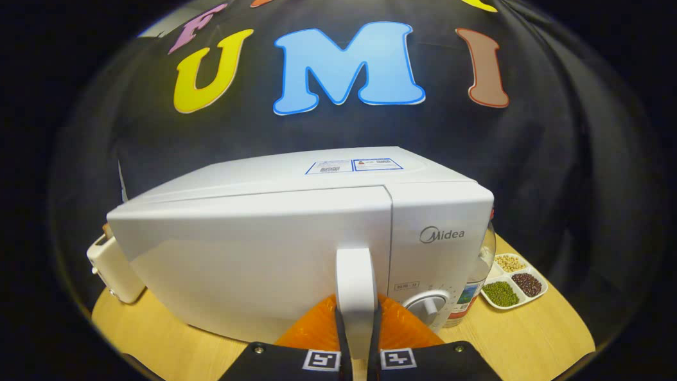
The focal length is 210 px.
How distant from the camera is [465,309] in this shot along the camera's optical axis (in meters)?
0.178

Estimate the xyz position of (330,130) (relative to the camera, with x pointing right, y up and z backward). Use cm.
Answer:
(-2.0, 15.6, -45.6)

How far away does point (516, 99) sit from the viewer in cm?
34.8

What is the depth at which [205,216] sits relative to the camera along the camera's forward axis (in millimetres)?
107

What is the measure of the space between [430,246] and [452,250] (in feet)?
0.058

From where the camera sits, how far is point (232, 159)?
20.03 inches

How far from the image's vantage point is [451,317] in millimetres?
185

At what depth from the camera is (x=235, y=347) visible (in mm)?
180

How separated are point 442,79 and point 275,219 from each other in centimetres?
48.9

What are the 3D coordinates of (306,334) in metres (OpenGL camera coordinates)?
(-0.018, -0.078, -0.078)

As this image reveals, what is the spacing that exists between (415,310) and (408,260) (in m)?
0.057

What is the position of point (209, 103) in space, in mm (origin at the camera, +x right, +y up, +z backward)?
(-368, 291, -465)

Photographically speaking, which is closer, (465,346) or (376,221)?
(465,346)

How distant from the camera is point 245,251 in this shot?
0.113 meters

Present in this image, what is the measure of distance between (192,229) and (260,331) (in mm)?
139

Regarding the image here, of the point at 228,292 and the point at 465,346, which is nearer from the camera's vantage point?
the point at 465,346

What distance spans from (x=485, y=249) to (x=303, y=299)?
0.173 meters

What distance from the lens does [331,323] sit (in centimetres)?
8.8

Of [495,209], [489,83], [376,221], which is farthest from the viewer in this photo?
[495,209]

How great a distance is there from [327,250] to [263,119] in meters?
0.468

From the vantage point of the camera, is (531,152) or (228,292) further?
(531,152)

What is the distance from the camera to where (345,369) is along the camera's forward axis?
52 millimetres

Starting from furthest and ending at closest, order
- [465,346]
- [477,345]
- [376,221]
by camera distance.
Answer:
[477,345], [376,221], [465,346]
